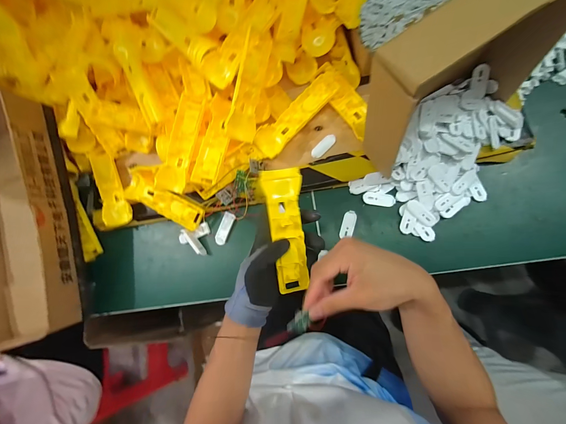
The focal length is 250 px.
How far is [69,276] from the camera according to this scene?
421 millimetres

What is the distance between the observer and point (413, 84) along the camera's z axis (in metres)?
0.216

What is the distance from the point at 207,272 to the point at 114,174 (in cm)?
26.1

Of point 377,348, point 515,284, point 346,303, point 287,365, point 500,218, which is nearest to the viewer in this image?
point 346,303

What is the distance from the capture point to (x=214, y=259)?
45.6 centimetres

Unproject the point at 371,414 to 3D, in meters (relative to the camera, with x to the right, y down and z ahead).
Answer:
(0.106, 0.243, 0.302)

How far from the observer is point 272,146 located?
43.5 cm

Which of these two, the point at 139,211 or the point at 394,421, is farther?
the point at 139,211

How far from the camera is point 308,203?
0.435 m

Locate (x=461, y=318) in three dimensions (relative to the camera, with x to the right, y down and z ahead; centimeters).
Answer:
(70.5, 41.9, 99.6)

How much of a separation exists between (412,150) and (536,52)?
0.165 meters

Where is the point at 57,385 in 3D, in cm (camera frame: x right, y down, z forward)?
(-54.7, 42.0, 61.1)

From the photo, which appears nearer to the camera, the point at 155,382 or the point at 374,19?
the point at 374,19

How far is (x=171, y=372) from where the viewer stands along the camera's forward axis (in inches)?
41.35

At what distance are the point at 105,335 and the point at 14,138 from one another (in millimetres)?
506

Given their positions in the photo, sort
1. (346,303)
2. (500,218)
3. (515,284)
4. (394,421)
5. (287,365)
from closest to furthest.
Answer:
1. (346,303)
2. (394,421)
3. (500,218)
4. (287,365)
5. (515,284)

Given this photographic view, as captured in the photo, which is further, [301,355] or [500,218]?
[301,355]

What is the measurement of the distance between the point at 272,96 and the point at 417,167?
272 millimetres

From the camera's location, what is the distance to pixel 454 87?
0.362m

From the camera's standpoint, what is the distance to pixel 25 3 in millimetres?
520

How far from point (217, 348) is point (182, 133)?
34.1 cm

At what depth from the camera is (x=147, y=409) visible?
1.175 metres

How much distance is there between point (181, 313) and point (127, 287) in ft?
0.609
